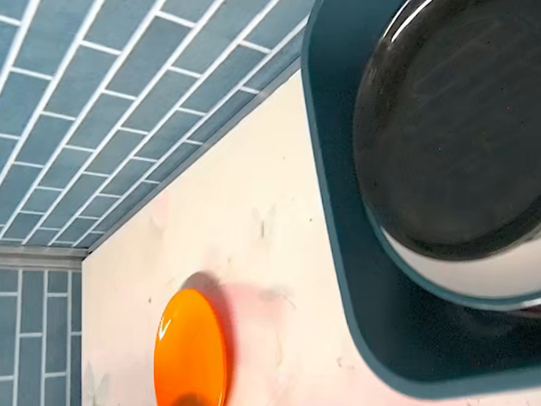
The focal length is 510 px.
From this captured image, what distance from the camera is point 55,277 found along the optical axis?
93.5 centimetres

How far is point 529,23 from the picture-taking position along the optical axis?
0.787ft

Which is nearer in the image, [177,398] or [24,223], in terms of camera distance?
[177,398]

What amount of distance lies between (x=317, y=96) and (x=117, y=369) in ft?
1.80

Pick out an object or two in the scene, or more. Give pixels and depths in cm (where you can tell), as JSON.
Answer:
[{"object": "plastic bin", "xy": [455, 364]}, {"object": "black plate", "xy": [478, 103], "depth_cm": 26.2}]

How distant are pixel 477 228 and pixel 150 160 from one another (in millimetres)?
497

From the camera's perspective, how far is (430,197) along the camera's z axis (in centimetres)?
27.7

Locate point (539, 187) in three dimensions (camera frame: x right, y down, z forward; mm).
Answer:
(123, -7, 229)

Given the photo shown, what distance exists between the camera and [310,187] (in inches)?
17.33

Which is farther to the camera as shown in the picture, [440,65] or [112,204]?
[112,204]

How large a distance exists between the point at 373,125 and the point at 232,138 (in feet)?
0.85

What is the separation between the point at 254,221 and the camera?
1.653 ft

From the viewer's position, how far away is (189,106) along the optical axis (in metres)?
0.57

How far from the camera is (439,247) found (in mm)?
269

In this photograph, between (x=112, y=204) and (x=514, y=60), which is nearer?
(x=514, y=60)

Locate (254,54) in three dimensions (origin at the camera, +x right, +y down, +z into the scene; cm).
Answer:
(-1.4, -13.5, 49.7)

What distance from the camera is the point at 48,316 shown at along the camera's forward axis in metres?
0.91

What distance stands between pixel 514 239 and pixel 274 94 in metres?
0.30
